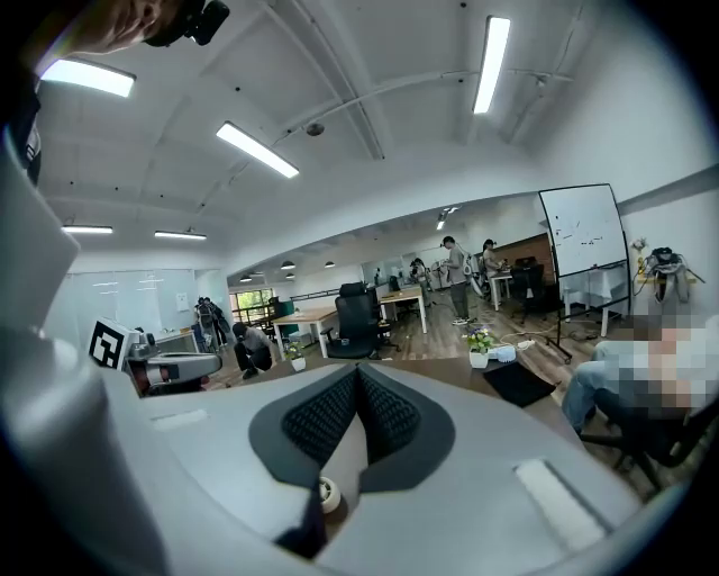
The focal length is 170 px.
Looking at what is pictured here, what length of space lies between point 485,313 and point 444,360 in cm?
331.6

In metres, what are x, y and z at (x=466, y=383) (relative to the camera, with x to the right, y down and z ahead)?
(0.358, 0.341, 0.462)

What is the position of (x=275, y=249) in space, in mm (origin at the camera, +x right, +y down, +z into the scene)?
(-2000, -760, 3798)

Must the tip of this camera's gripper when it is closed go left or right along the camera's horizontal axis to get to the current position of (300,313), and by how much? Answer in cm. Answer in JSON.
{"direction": "left", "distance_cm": 105.2}

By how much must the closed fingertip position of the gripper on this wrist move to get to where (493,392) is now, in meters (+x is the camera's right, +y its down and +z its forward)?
(0.409, 0.280, 0.270)

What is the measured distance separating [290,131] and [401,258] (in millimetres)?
4148

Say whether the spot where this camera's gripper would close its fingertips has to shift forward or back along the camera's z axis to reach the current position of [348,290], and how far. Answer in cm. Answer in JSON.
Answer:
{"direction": "forward", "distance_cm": 213.0}

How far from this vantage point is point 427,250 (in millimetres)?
4861

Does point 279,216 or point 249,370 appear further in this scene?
point 279,216

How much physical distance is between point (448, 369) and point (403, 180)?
3103 mm

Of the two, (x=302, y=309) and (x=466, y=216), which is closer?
(x=302, y=309)

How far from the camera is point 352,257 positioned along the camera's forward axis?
5499mm

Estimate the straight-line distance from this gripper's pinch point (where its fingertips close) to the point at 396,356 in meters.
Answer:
2.429

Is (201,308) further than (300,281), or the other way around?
(300,281)

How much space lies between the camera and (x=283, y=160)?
1811mm

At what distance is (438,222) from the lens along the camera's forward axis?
4682 millimetres

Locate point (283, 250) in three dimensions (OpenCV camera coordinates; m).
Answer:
(-1.753, -0.709, 3.717)

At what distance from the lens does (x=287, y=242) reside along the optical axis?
3674 mm

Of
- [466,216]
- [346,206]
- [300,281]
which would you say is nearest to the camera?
[346,206]

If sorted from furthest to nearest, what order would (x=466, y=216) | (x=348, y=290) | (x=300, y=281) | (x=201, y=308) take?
(x=300, y=281) → (x=466, y=216) → (x=201, y=308) → (x=348, y=290)

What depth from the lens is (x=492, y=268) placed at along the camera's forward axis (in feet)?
10.635

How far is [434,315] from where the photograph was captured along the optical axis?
12.658ft

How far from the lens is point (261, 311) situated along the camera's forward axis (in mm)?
4479

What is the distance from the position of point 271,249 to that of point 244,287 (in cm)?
211.9

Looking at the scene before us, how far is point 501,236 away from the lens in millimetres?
3591

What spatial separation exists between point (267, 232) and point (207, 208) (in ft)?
6.083

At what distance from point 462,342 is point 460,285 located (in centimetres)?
128.8
